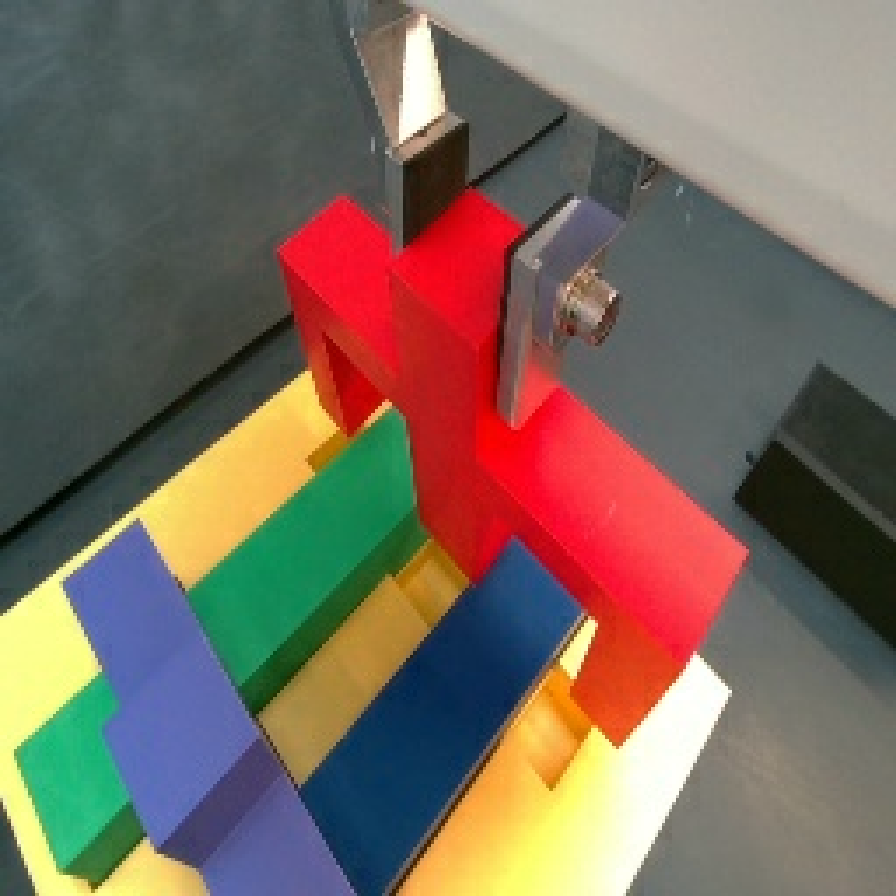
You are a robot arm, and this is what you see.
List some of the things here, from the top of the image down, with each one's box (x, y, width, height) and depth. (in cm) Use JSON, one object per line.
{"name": "black block", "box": [735, 364, 161, 280], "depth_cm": 29.2}
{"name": "yellow base board", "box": [0, 374, 728, 522], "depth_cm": 21.0}
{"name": "green block", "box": [18, 413, 409, 473], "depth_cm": 21.2}
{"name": "purple block", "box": [63, 522, 137, 182], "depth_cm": 18.8}
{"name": "blue block", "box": [66, 525, 288, 371], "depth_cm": 13.8}
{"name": "blue block", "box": [301, 542, 280, 354], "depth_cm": 18.0}
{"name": "purple block", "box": [105, 640, 179, 228], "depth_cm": 14.0}
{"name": "purple block", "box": [203, 777, 151, 119], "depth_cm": 16.3}

